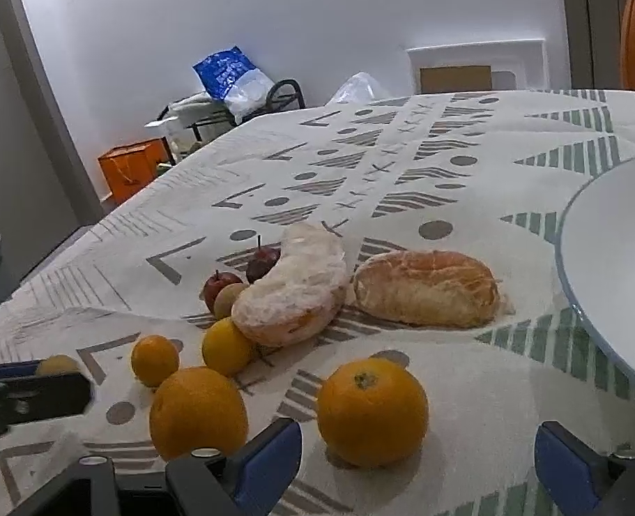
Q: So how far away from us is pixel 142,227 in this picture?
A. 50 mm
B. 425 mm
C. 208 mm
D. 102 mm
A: B
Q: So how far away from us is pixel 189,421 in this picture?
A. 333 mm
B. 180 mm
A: B
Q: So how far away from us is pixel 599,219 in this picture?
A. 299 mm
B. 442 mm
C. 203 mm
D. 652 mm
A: C
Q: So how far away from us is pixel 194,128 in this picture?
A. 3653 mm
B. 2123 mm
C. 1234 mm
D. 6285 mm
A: B
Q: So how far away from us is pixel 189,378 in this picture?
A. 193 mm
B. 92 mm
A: A
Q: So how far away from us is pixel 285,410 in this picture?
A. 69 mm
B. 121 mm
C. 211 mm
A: C
